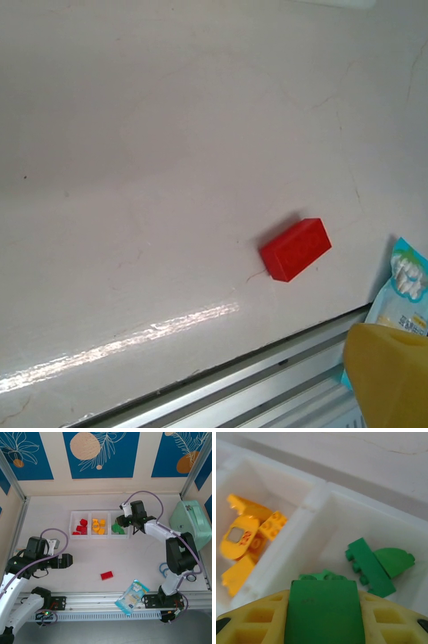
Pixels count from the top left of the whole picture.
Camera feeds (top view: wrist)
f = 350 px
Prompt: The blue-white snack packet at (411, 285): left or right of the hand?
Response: Right.

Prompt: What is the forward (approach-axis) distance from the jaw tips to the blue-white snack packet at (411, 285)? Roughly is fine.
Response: Approx. 0.25 metres.

